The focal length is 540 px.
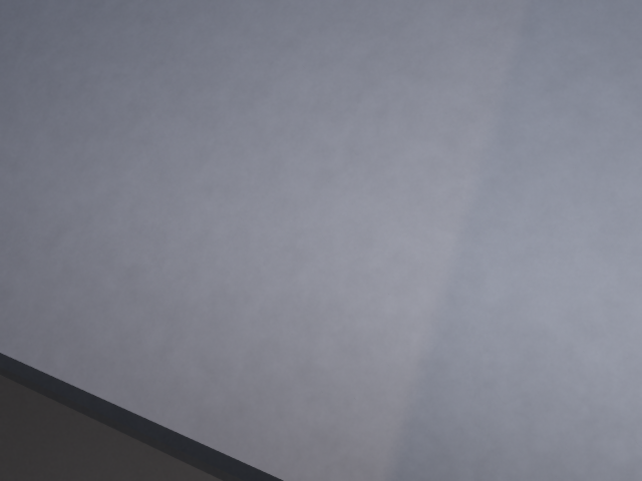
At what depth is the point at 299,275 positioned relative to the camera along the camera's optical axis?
1.181 m

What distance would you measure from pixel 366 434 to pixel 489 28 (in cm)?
94.8

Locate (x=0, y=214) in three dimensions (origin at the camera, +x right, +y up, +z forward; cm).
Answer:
(-91.7, 7.3, 154.2)

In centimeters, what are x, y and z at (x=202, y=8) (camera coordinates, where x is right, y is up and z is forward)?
(-35.2, 68.8, 159.6)

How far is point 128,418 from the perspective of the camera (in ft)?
0.619

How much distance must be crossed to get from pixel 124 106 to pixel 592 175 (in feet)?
4.023

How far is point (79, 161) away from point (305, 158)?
2.248 ft

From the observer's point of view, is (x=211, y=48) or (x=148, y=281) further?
(x=211, y=48)

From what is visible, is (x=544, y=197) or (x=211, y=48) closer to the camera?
(x=544, y=197)

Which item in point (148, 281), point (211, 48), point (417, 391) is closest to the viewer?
point (417, 391)

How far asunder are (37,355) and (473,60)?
1.260 metres

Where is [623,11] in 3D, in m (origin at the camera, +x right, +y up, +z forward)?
(0.657, 0.498, 1.171)

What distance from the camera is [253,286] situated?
1.206 metres

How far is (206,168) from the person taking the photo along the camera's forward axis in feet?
4.496

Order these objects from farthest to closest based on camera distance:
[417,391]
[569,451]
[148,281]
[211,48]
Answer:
[211,48] > [148,281] > [417,391] > [569,451]

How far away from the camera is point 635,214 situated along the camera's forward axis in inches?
39.81

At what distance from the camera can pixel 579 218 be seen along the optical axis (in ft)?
3.413

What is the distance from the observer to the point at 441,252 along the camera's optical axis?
1.101m

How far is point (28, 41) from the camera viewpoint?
180.4 cm

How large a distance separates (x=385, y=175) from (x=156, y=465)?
1.080 meters

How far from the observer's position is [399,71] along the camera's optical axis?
1.295 metres

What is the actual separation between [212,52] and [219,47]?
2.4cm
